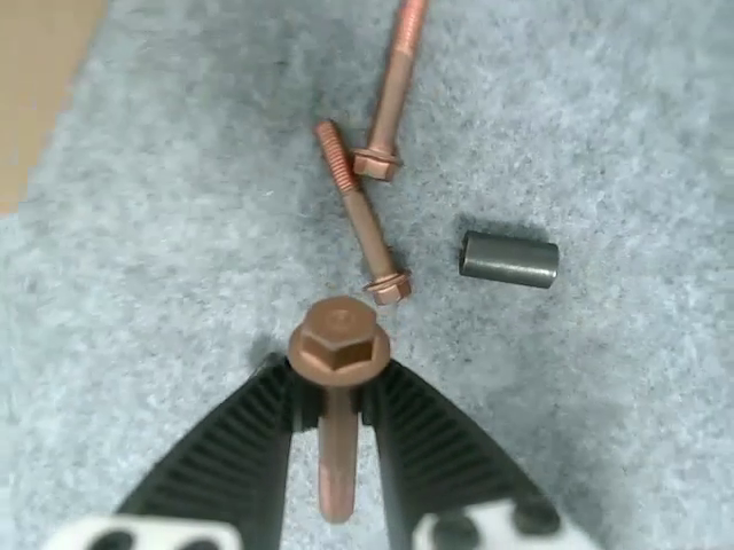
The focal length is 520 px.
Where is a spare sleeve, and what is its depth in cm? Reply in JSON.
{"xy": [510, 259], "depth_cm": 17.8}
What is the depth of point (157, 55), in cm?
17.1
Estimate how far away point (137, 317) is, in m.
0.20
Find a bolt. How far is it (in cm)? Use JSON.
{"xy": [337, 346], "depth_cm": 11.0}
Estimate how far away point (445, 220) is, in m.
0.19
